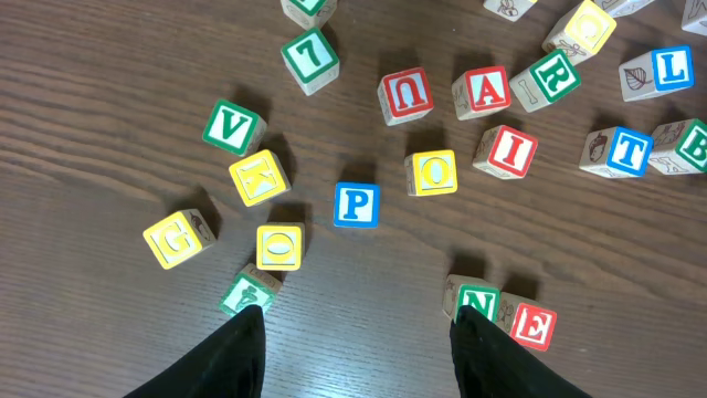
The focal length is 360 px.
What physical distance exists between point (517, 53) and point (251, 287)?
0.267 meters

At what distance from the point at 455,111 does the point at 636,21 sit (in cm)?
16.7

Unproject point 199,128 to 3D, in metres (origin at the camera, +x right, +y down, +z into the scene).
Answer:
(-0.117, -0.053, 0.267)

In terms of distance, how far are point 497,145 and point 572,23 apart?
0.103 m

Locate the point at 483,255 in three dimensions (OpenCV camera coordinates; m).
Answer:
(0.101, 0.044, 0.282)

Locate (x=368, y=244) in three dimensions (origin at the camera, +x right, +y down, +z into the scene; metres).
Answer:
(0.010, 0.035, 0.277)

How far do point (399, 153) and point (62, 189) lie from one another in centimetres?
25.2

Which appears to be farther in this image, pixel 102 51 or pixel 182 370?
pixel 102 51

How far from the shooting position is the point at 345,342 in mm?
277

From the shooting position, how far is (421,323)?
28.1 centimetres

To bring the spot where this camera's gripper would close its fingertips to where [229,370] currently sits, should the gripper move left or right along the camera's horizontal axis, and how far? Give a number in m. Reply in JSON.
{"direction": "left", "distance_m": 0.024}

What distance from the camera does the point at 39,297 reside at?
10.34 inches

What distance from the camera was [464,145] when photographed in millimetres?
280

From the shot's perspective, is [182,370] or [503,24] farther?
[503,24]

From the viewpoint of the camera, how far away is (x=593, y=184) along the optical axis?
28.7cm

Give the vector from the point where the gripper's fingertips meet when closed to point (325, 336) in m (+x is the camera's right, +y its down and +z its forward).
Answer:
(-0.023, 0.072, 0.181)

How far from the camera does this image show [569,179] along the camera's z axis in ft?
0.936

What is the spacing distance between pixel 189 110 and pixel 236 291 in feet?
0.453

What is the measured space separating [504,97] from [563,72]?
48 mm

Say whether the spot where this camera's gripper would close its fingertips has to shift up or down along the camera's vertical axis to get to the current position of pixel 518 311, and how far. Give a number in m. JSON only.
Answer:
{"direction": "down", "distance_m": 0.046}

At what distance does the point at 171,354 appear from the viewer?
270 millimetres

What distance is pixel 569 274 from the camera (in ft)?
0.942

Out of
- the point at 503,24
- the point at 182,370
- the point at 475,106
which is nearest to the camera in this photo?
the point at 182,370

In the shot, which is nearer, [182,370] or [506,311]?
[182,370]

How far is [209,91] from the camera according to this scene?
267 millimetres

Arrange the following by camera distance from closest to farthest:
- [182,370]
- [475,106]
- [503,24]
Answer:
[182,370], [475,106], [503,24]

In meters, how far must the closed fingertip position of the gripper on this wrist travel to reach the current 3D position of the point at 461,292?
0.175
